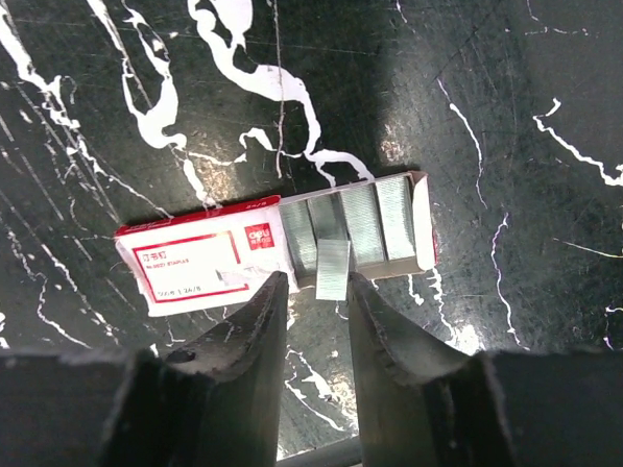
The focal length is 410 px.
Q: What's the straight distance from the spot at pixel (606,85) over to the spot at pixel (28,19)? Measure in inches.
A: 8.1 inches
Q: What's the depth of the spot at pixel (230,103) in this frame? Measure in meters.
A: 0.152 meters
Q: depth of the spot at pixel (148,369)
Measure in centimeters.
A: 3.7 centimeters
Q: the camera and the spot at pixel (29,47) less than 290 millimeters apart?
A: Yes
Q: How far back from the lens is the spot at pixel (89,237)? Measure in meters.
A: 0.176 meters
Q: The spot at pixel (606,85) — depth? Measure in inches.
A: 5.6 inches
